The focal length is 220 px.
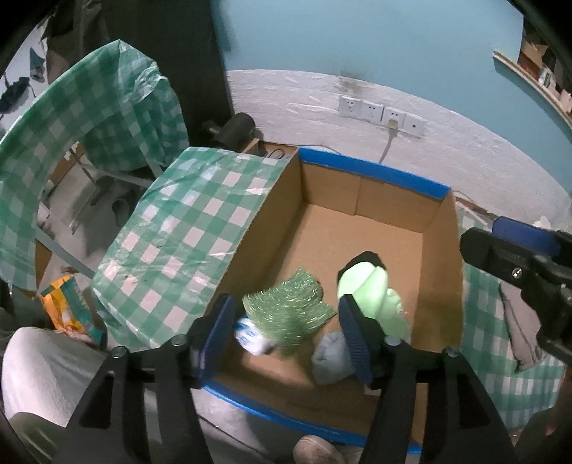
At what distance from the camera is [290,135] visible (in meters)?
0.940

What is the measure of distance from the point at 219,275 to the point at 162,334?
0.133m

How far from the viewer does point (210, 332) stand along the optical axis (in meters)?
0.079

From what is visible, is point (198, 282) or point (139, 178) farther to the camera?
point (139, 178)

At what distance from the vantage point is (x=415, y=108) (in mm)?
587

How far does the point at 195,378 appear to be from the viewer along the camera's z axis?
6.2 cm

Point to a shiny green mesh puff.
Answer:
[289,314]

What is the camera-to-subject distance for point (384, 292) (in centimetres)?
18.7

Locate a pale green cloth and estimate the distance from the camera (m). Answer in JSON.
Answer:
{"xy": [371, 292], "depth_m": 0.187}

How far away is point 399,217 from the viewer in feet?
1.037

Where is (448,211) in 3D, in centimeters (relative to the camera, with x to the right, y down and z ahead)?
(21.3, -3.8, 22.5)

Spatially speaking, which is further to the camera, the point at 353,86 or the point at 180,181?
the point at 353,86

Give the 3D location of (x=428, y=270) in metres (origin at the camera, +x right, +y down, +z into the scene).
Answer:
(0.202, 0.043, 0.260)

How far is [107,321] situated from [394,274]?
0.590m

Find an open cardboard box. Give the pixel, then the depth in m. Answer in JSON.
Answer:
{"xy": [371, 171], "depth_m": 0.272}

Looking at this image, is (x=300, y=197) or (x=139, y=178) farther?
(x=139, y=178)

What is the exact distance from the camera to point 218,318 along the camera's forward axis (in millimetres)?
88

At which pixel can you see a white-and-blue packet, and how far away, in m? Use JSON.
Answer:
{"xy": [250, 335], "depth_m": 0.218}

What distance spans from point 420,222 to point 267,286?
0.259 meters

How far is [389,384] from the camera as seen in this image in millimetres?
52

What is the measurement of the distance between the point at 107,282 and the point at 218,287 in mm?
299

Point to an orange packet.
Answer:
(64, 303)
